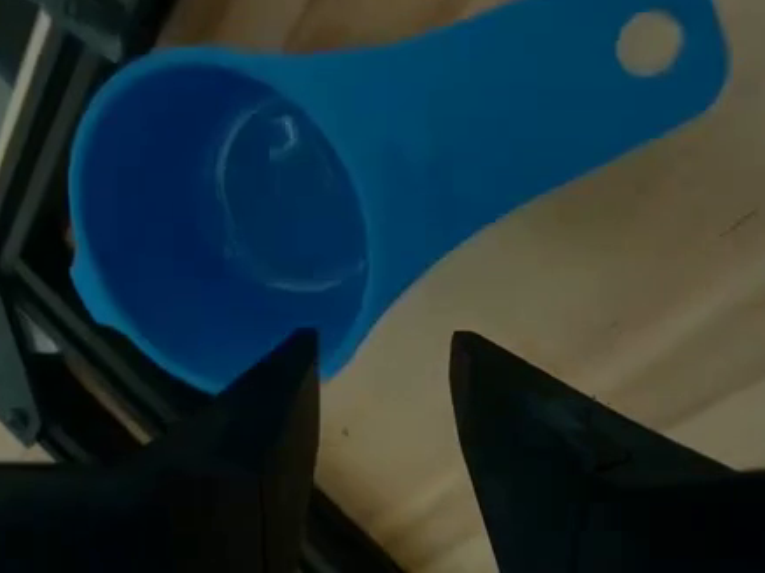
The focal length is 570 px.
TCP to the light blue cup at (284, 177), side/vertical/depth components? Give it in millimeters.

Left: 27 millimeters, up: 24 millimeters, forward: 61 millimeters.

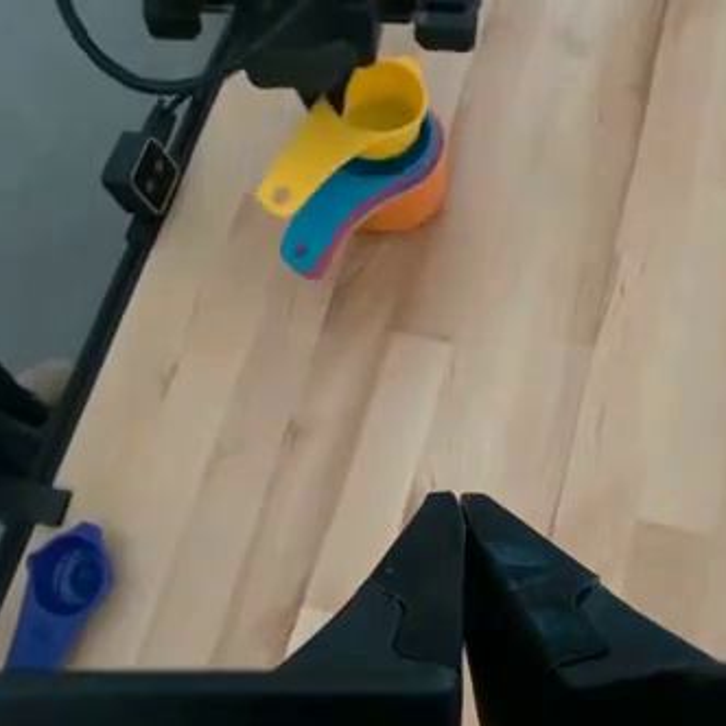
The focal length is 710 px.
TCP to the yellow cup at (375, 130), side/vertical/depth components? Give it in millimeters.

Left: 26 millimeters, up: 57 millimeters, forward: 395 millimeters.

